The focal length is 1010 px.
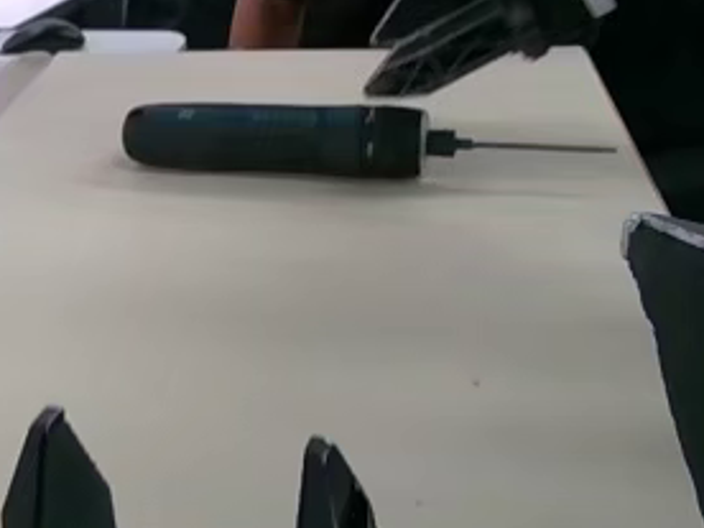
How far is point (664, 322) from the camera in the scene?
99 mm

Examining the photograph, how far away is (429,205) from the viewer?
0.521m

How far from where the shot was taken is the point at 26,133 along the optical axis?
2.054 ft

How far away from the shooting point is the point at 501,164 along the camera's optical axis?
0.562 meters

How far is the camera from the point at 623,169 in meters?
0.548

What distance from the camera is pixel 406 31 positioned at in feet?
1.632

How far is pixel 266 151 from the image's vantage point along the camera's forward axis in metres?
0.558

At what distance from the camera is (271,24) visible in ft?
3.059

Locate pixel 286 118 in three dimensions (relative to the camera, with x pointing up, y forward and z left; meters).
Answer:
(0.081, 0.557, 0.036)

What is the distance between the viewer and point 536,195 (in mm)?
528

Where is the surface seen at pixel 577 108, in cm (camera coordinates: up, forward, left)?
(9.7, 63.8, -13.7)
